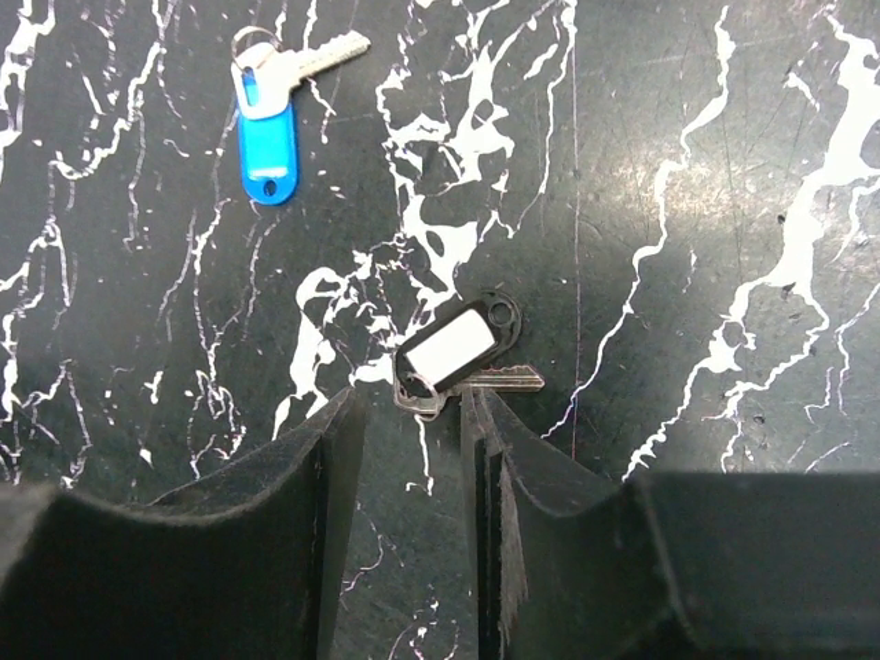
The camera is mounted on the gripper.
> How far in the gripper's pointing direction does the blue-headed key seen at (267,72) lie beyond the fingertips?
About 11.2 cm along the axis.
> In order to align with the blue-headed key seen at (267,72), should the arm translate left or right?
My answer: left.
